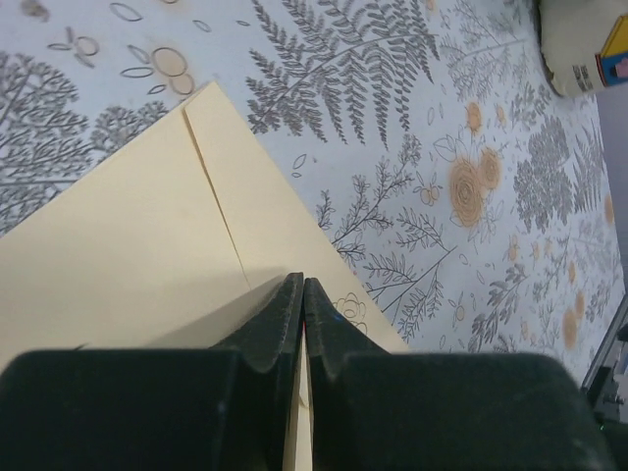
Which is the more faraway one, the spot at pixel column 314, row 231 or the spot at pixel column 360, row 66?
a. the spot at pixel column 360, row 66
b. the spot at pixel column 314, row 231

a

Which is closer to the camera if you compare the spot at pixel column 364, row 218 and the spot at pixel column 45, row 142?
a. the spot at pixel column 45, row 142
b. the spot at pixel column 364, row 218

a

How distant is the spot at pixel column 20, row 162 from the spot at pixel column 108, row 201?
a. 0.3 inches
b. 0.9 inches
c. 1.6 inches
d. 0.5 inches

b

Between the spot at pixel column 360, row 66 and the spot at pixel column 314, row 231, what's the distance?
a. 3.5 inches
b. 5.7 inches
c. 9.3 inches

a

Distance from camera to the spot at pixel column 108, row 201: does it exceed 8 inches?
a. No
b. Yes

a

